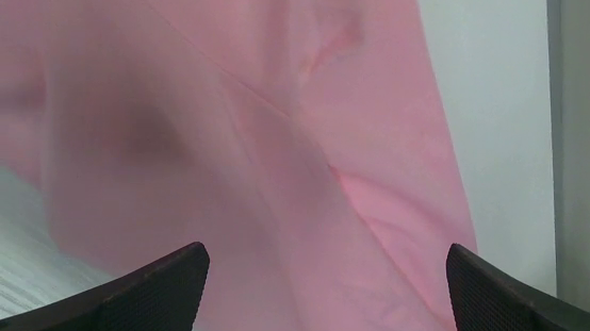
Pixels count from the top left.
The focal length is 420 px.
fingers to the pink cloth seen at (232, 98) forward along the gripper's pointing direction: 0.076 m
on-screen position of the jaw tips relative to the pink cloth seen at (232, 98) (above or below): below
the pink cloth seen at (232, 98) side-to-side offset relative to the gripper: left: 0.044 m
